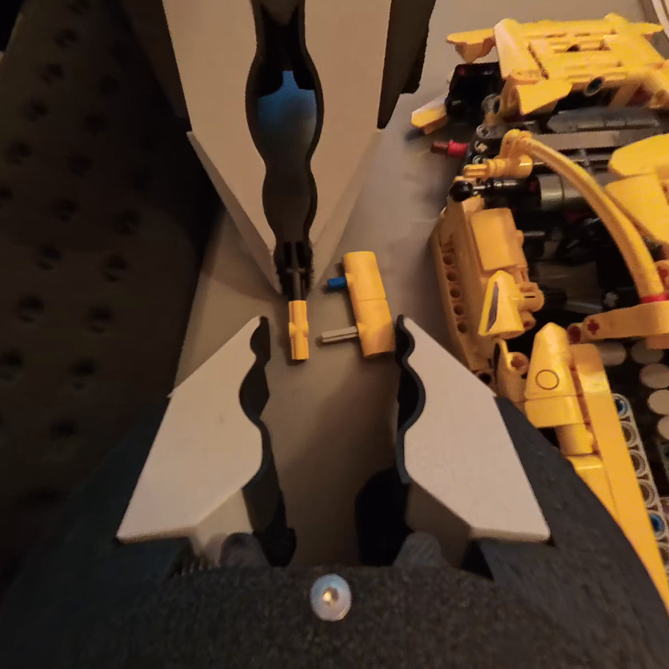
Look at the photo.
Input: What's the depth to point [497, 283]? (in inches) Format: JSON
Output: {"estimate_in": 4.6}
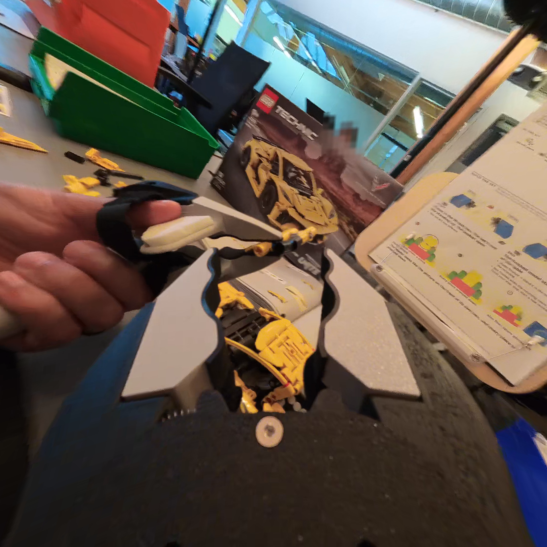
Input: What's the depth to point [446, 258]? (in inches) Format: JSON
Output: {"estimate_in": 15.6}
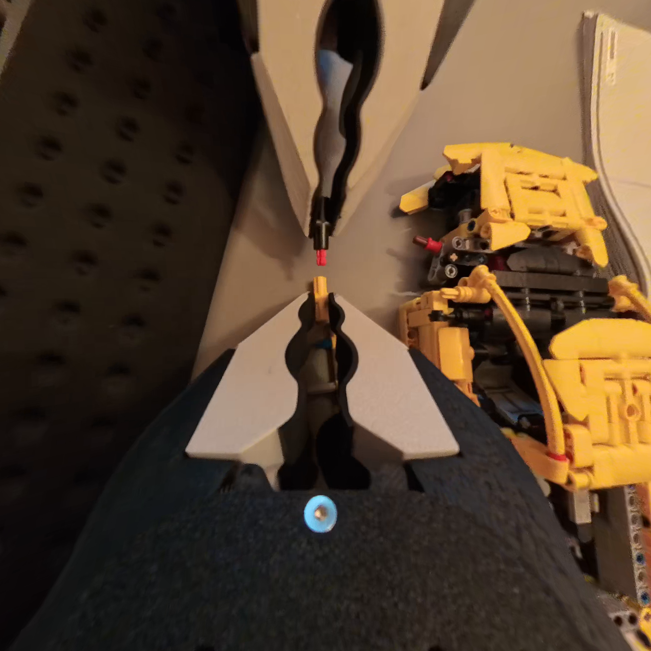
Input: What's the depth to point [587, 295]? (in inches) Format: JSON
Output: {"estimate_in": 5.5}
